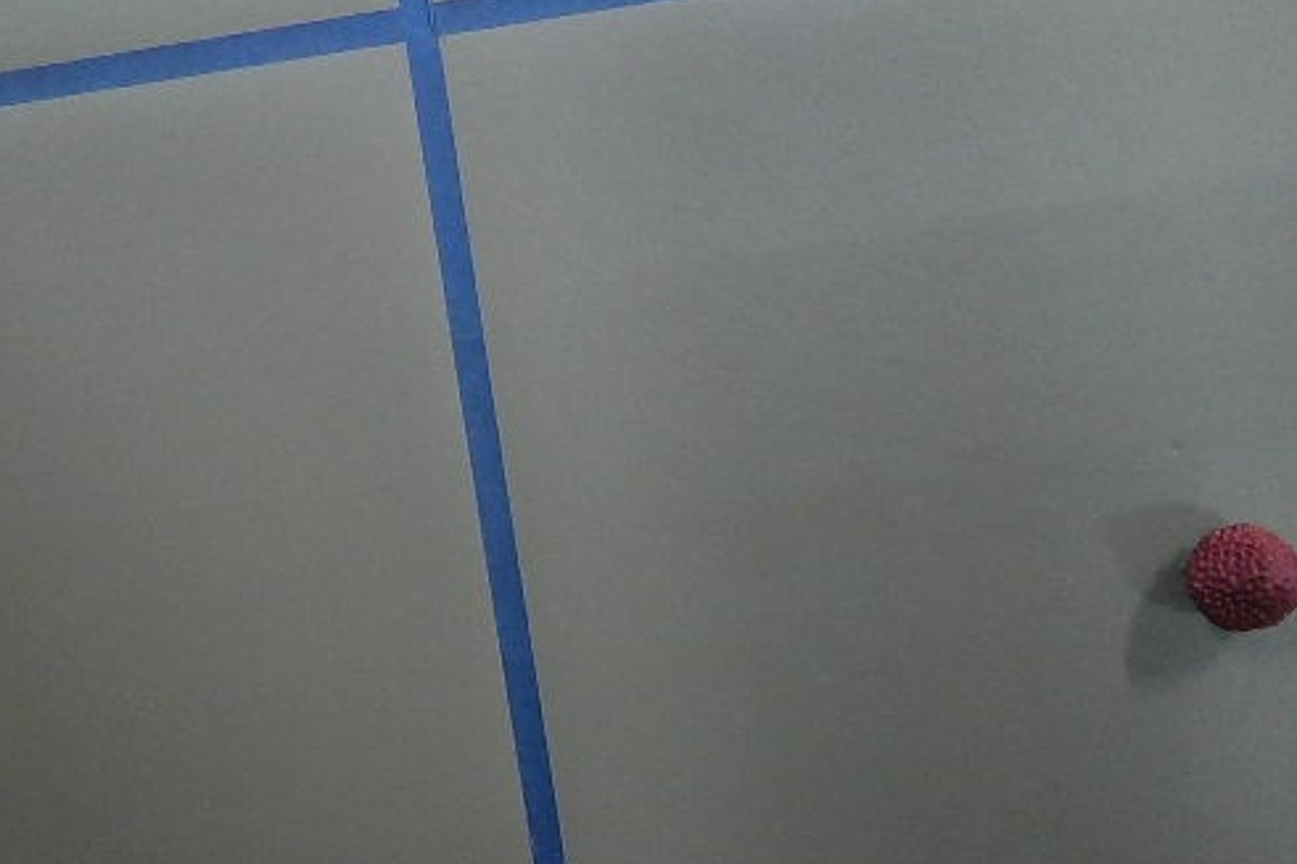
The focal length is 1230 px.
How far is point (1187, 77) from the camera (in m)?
0.361
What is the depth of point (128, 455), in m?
0.373
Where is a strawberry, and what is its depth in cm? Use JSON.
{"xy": [1242, 572], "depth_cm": 34.8}
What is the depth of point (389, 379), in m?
0.371
